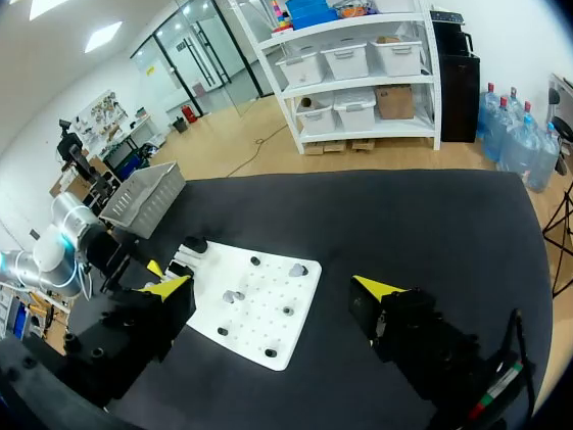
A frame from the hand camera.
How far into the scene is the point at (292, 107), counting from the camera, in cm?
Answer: about 160.0 cm
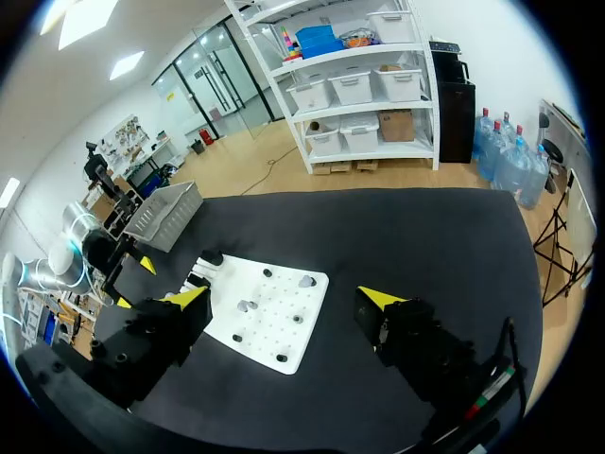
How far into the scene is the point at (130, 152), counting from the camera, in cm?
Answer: about 289.8 cm
